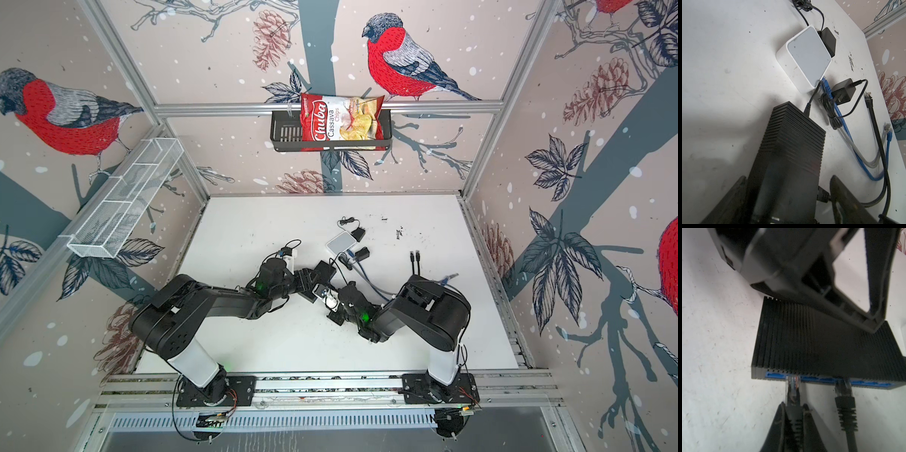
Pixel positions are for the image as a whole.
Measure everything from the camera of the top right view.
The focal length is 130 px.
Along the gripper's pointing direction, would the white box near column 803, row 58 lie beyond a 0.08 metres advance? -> Yep
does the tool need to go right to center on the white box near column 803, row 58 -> Yep
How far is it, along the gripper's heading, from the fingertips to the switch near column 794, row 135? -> It's 3.5 centimetres.
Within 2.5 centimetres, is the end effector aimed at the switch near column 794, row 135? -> Yep
